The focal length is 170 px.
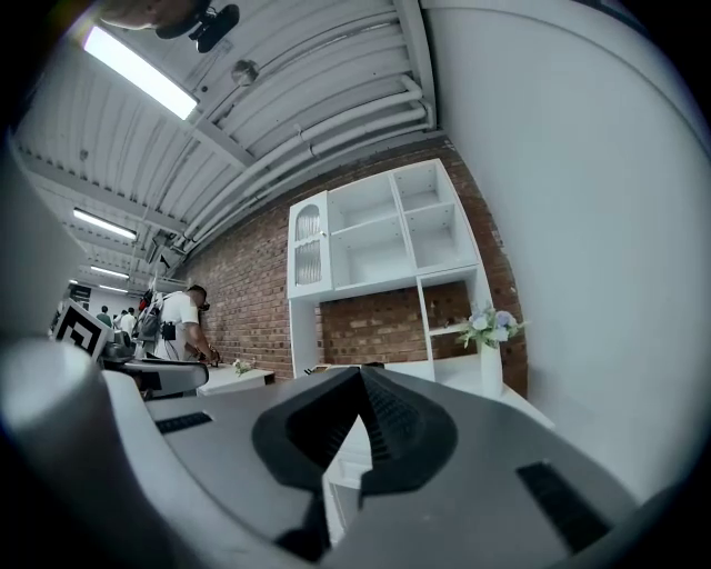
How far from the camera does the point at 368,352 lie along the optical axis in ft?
3.304

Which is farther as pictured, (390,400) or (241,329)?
(241,329)

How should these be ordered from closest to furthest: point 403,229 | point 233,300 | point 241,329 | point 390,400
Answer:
point 390,400 → point 403,229 → point 241,329 → point 233,300

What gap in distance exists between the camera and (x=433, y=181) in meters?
0.901

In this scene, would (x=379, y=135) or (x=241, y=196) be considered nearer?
(x=379, y=135)

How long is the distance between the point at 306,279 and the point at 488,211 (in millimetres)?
1220

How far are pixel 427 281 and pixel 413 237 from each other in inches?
12.98

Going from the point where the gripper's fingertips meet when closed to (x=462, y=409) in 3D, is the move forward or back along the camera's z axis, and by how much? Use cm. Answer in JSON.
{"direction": "back", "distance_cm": 5.6}

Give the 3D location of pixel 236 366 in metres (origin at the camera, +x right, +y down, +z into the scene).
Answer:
(-1.066, 0.707, 1.183)

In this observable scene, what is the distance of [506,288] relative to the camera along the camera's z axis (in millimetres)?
789

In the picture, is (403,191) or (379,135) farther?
(379,135)

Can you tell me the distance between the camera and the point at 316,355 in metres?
1.022

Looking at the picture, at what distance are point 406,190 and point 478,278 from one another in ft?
2.293

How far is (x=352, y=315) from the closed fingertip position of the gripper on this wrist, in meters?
0.996

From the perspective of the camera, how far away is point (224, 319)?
1.605 m

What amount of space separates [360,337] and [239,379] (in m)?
0.952

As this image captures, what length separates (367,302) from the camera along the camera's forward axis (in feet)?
3.516

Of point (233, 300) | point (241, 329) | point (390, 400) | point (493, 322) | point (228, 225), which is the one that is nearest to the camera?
point (390, 400)

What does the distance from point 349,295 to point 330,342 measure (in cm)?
39.3

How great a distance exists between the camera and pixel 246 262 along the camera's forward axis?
5.316 feet

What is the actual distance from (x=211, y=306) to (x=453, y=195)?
8.939ft

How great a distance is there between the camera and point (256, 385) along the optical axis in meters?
1.053

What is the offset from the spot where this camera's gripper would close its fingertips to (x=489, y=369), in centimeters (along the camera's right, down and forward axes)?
(44.4, 23.2, 33.9)

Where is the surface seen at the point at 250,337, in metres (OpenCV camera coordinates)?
(-1.029, 0.499, 1.396)

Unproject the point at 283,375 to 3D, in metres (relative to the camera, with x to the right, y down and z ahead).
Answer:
(-0.602, 0.723, 1.186)

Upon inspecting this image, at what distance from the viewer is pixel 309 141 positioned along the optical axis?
119.4 centimetres

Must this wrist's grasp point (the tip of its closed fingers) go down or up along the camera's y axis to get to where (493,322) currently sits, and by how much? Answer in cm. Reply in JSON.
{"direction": "down", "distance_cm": 6.6}
